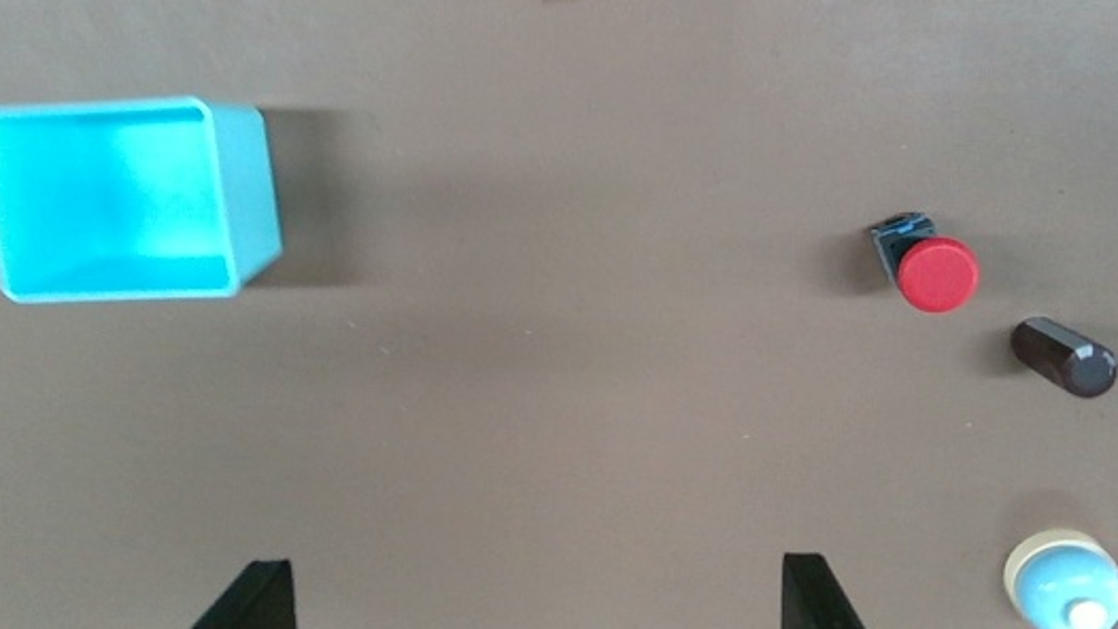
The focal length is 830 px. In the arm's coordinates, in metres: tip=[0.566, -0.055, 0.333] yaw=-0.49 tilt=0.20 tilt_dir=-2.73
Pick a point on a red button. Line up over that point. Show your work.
Red button: at (940, 270)
Spot straight below the gripper: (647, 231)
Error right in the picture ≈ 0.150 m
Error up in the picture ≈ -0.004 m
Picture right, in the arm's axes = (cos(yaw), sin(yaw)) = (cos(-0.49), sin(-0.49)) = (0.882, -0.471)
Picture up, in the arm's axes = (-sin(yaw), cos(yaw)) = (0.471, 0.882)
Move = error right * picture right + error up * picture up = 0.150 * (0.882, -0.471) + (-0.004) * (0.471, 0.882) = (0.130, -0.074) m
Goal = tip + move = (0.566, -0.055) + (0.130, -0.074) = (0.696, -0.129) m
Distance to move = sqrt(0.130^2 + (-0.074)^2) = 0.150 m
Lined up before the move (within 0.02 m)? 0.150 >= 0.02, so no
